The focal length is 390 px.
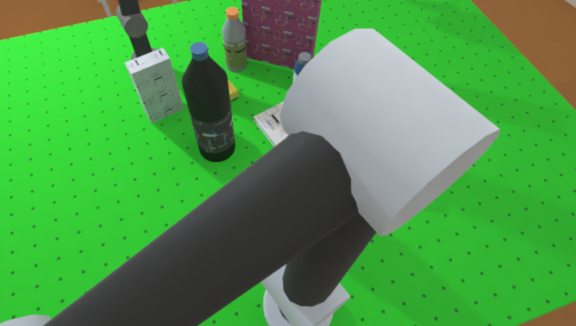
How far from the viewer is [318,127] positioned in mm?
259

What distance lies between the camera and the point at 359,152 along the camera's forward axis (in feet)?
0.793

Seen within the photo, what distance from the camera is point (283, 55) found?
3.431 feet

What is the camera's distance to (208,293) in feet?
0.898

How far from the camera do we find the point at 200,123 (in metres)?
0.786

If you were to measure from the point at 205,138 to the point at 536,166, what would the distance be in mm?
778

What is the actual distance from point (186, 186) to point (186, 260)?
62.5 centimetres

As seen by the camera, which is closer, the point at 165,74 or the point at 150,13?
the point at 165,74

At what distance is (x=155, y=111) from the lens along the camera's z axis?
935mm

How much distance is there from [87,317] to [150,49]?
0.865 meters

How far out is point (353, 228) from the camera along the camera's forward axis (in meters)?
0.335

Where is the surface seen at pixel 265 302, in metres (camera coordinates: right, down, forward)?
(-0.042, 0.260, 0.721)

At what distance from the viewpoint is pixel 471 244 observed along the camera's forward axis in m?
0.841

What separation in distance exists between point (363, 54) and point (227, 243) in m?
0.155

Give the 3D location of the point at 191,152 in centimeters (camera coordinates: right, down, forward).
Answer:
(-23.3, -2.5, 92.2)

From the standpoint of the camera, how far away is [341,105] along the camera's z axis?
24.7cm

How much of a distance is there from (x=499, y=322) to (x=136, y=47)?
1.019m

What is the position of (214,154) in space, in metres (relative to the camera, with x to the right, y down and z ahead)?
(-0.169, -0.020, 0.883)

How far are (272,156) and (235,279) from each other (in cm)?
9.2
